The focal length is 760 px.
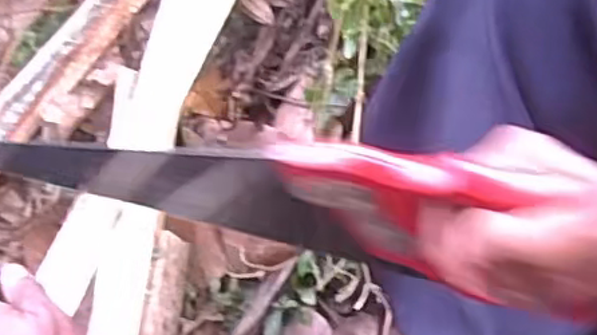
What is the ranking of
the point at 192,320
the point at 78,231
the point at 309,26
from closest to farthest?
the point at 78,231, the point at 192,320, the point at 309,26

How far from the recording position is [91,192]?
19.59 inches

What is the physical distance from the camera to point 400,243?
0.366 m

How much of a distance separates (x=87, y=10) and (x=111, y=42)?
0.107 feet

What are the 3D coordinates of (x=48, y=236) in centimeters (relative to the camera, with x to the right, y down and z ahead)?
(-18.9, 5.2, 57.5)

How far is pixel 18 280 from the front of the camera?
44.7 centimetres

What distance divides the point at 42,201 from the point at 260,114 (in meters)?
0.187

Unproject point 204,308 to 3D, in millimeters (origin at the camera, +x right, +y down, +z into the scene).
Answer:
(-69, 103, 555)

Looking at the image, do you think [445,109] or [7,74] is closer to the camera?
[445,109]

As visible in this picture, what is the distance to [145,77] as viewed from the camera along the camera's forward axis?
0.598 meters

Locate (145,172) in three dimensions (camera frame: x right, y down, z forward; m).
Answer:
(-0.090, 0.003, 0.448)

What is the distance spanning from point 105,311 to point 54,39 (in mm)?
241

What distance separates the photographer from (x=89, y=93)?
62.0 cm

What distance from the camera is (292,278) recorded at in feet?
1.761

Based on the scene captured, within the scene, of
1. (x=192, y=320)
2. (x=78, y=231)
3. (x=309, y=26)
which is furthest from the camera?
(x=309, y=26)

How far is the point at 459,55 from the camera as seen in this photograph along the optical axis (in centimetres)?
50.3

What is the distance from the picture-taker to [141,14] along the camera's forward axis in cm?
66.6

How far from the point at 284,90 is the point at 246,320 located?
0.190m

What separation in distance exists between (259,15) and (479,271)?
394 mm

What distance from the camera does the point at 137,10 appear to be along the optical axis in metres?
0.659

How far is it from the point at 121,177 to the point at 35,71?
199mm

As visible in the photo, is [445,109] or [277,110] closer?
[445,109]

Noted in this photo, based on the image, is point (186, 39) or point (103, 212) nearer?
point (103, 212)
